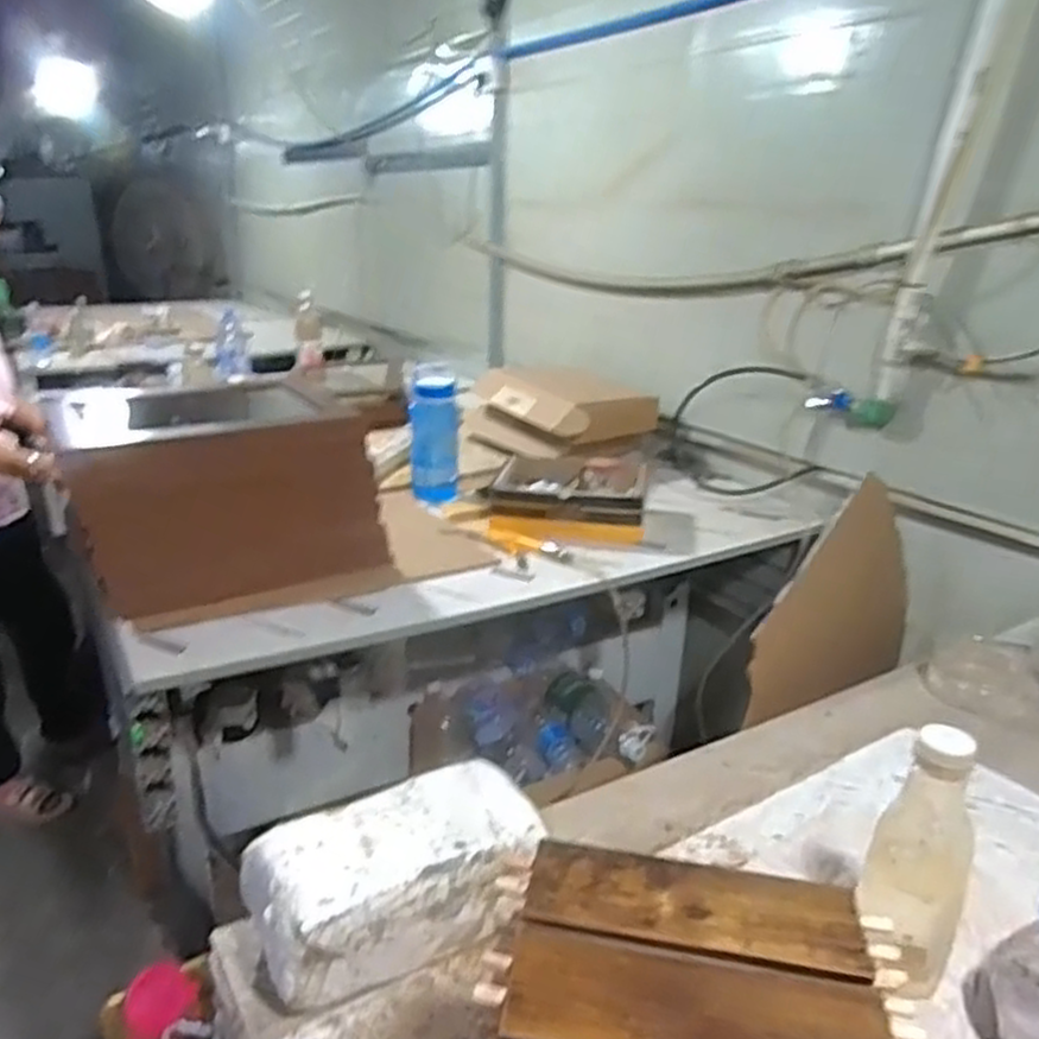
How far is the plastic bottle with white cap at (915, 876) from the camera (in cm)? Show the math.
Endpoints: (962, 730), (890, 993)
Real size ≈ 21.0 cm
Size in pixels = sqrt((962 - 890)^2 + (993 - 730)^2) = 273 px
Focal length ≈ 870 px
Depth = focal length * real size / size in pixels = 870 * 21.0 / 273 = 66.9 cm
